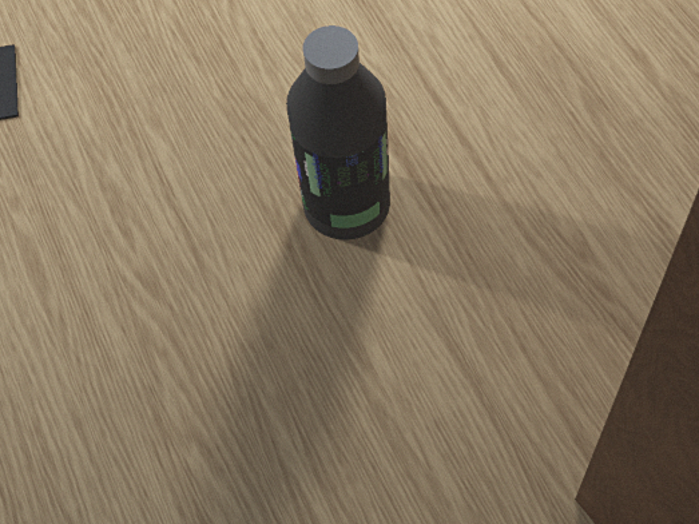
Depth ordering question: pixel x=636, y=38 in front of pixel x=312, y=130 relative to the camera?
A. Yes B. No
Answer:
B
Compute the depth of the bottle at x=340, y=137 in camera coordinates.
A. 24.7 cm B. 39.3 cm C. 15.5 cm D. 62.6 cm
Answer:
D
How much farther than pixel x=431, y=460 is pixel x=674, y=106 from the camera?
A. 19.4 cm B. 11.5 cm C. 4.0 cm D. 6.8 cm
Answer:
B
What is the distance between the camera and pixel x=397, y=145?
A. 75.6 cm B. 40.1 cm C. 142.3 cm D. 268.0 cm
Answer:
A
